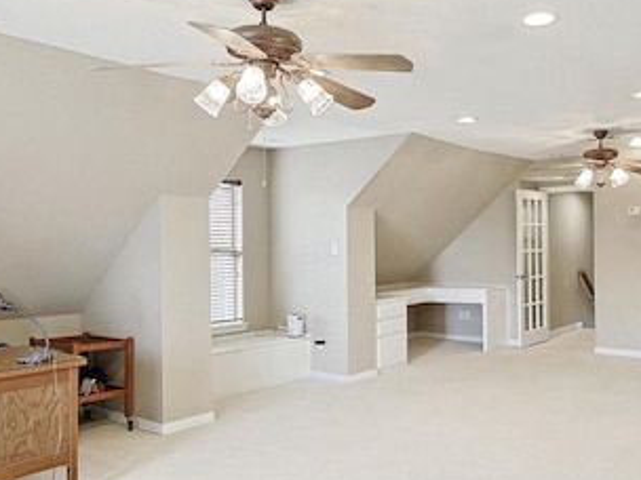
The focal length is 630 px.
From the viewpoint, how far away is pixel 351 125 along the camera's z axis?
551 centimetres

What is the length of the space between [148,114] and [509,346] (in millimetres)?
5548

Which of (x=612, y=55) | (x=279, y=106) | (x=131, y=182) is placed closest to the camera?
(x=279, y=106)

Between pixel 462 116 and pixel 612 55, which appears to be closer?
pixel 612 55

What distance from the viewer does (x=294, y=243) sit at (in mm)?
6682

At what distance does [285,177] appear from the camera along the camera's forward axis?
6.75 m

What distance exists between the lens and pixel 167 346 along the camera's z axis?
490 cm

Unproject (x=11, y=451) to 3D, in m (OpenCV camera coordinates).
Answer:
(-1.58, 1.11, 3.56)

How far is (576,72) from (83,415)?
4609mm

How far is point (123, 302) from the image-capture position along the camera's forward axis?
5.25 metres

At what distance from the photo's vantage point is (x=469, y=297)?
25.8ft

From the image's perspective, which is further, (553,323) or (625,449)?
(553,323)

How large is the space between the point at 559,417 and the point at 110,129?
383 centimetres

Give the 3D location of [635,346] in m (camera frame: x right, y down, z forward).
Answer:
(3.69, 1.25, 6.90)

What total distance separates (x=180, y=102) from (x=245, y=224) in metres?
2.51

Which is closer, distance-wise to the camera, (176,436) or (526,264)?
(176,436)

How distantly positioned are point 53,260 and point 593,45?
13.3 ft

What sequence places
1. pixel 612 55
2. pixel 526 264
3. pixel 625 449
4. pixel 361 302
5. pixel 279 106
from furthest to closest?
pixel 526 264 > pixel 361 302 > pixel 625 449 > pixel 612 55 > pixel 279 106

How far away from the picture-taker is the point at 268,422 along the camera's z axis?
503cm

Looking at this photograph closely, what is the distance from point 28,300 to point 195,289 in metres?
1.33

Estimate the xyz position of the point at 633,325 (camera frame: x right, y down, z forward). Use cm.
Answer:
(368, 100, 693)

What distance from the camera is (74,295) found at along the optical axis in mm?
5520

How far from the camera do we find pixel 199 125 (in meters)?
4.55
